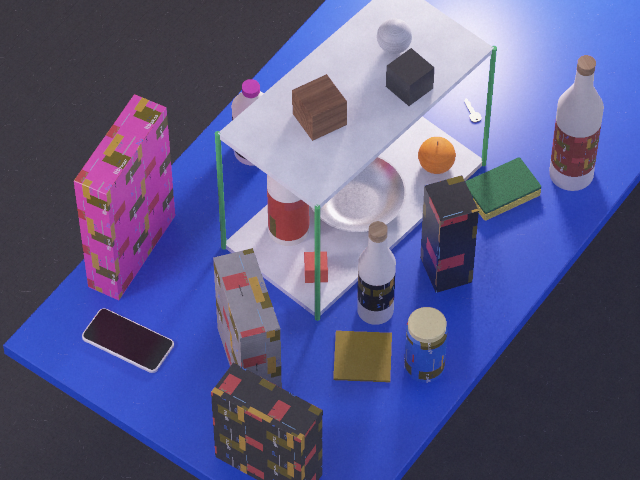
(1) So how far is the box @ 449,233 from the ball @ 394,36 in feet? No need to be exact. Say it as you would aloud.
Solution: One foot
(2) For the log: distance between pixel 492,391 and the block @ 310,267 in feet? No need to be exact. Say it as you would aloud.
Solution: Three feet
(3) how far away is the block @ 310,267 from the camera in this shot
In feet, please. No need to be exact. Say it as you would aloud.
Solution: Fourteen feet
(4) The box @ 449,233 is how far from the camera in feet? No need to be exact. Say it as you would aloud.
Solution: Thirteen feet
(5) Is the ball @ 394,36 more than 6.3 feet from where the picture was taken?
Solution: Yes
